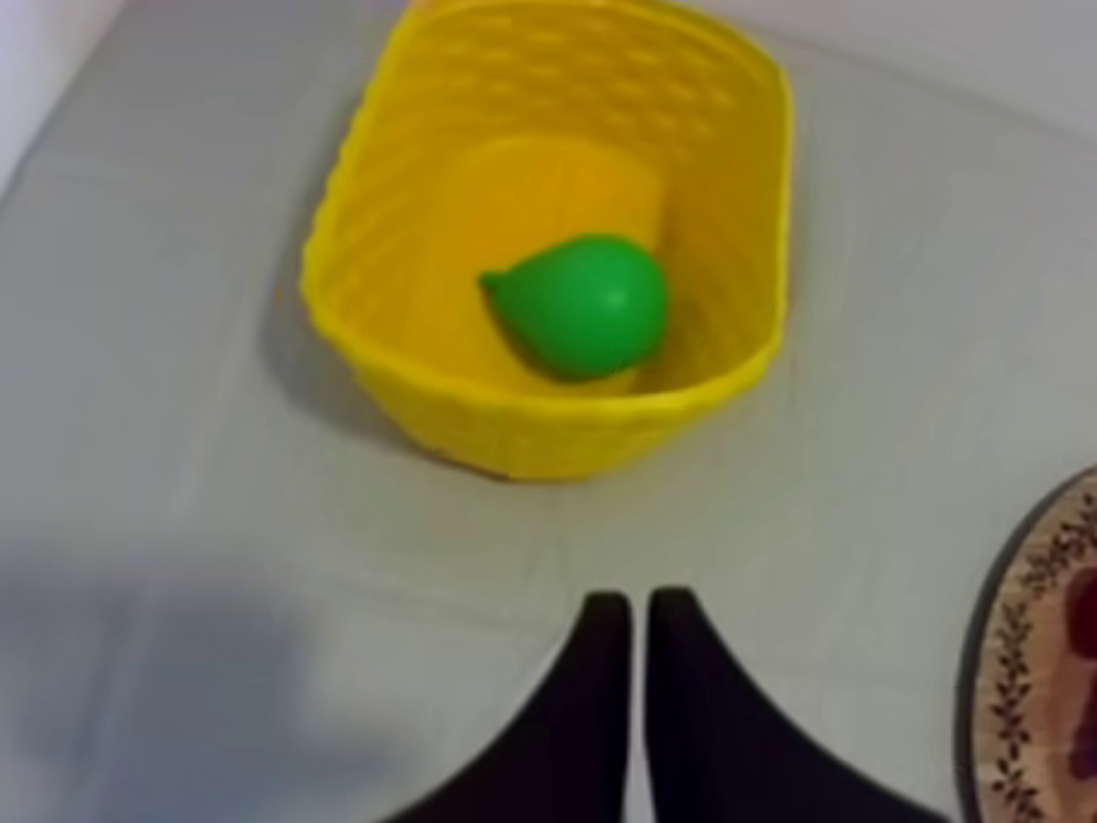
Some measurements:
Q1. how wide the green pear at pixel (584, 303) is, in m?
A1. 0.082 m

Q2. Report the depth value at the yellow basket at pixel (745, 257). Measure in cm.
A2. 40.7 cm

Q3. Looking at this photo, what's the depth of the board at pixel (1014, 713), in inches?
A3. 16.8 in

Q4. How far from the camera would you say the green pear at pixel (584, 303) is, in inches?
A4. 16.8 in

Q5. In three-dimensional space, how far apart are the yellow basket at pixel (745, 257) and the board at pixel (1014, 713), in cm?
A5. 26.2 cm

